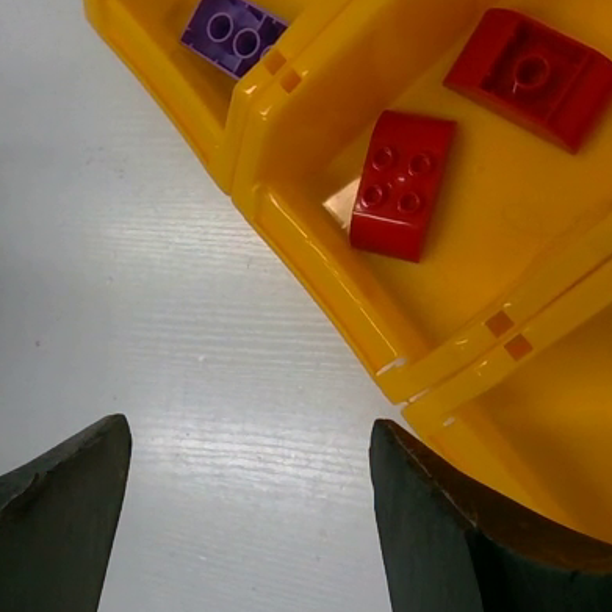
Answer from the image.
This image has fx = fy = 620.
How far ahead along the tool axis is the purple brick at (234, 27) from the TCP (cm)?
Something like 20.9 cm.
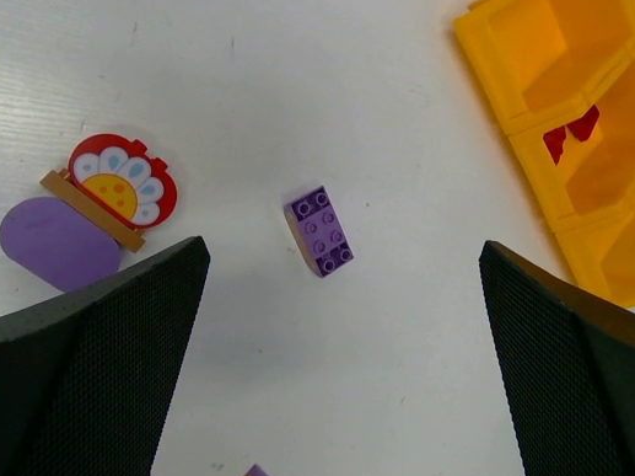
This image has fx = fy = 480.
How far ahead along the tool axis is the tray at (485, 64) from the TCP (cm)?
Something like 28.2 cm.
